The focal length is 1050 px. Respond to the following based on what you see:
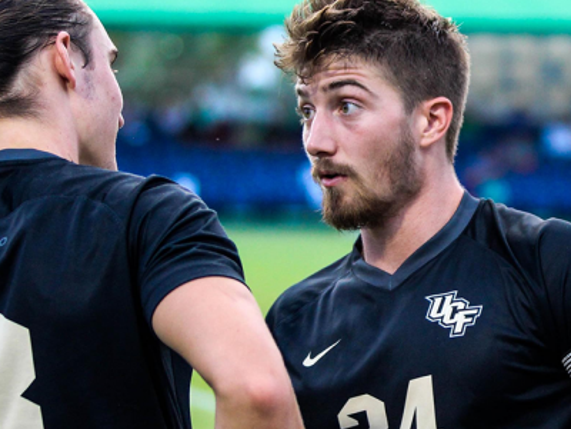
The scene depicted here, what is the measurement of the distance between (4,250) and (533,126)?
2853 cm

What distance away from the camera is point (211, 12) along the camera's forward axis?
88.2 feet

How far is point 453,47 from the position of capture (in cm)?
307

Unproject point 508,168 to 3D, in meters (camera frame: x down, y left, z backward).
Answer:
(-1.26, -6.07, -28.51)

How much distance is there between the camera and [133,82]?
48.4m

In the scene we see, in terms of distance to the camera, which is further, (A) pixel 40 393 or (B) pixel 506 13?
(B) pixel 506 13

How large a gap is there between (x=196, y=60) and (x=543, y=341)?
49101 millimetres

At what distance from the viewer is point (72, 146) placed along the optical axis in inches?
94.6

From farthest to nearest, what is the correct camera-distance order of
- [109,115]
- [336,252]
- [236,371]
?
1. [336,252]
2. [109,115]
3. [236,371]

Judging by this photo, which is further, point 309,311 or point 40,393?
point 309,311

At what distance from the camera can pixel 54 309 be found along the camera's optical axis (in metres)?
2.15

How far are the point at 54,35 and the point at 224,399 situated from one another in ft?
3.02

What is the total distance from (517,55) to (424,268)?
102ft

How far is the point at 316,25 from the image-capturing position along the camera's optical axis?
300cm

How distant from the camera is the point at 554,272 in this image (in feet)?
8.45

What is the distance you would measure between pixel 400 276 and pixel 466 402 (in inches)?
16.9

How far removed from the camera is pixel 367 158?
2958 millimetres

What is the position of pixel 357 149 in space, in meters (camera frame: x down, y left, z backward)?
(-0.18, -0.20, -2.95)

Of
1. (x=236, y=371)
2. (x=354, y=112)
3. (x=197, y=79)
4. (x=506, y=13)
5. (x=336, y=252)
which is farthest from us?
(x=197, y=79)

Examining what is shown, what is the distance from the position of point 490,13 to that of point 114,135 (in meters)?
26.4

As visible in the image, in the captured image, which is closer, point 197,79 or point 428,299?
point 428,299

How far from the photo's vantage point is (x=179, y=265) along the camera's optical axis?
2047 millimetres

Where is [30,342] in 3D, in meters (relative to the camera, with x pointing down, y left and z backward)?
(0.26, 0.52, -2.17)
